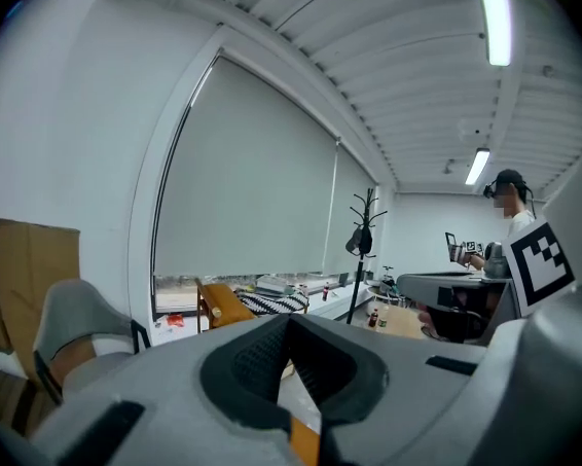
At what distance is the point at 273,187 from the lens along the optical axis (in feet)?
4.350

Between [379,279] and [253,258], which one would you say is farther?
[379,279]

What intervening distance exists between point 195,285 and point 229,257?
35.1 cm

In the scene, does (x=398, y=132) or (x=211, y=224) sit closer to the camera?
(x=211, y=224)

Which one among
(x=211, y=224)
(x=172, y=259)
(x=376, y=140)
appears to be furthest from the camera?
(x=376, y=140)

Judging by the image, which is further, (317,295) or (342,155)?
(342,155)

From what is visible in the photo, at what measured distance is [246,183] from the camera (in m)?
1.153

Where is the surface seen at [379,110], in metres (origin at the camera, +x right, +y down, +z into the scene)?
(1.178, -1.635, 1.613)

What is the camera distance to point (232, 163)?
3.484ft

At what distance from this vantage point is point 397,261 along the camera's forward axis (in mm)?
3356

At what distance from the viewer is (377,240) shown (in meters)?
3.111

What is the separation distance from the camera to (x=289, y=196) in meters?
1.464

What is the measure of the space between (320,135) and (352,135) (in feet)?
1.989

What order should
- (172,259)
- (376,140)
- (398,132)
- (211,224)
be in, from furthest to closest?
1. (376,140)
2. (398,132)
3. (211,224)
4. (172,259)

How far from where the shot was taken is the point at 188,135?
825 millimetres

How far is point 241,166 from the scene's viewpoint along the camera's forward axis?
110.9 cm

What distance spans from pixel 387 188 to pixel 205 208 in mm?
3673

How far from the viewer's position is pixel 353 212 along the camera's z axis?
7.892 feet

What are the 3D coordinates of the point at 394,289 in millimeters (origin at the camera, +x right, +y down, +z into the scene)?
(1562, 839, 2016)

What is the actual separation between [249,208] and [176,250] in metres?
0.608

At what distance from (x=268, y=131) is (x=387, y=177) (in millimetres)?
3030

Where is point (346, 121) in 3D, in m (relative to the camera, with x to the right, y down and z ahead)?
(0.734, -1.488, 1.783)

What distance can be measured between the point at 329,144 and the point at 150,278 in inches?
89.91
